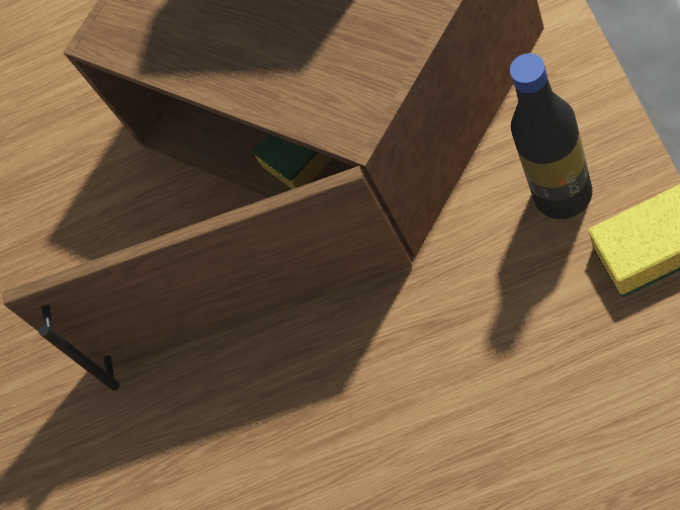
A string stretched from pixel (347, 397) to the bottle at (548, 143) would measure 0.32 metres.
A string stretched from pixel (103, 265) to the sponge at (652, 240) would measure 0.52 metres.
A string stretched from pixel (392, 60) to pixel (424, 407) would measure 0.34 metres.
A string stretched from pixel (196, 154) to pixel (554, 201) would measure 0.42 metres.
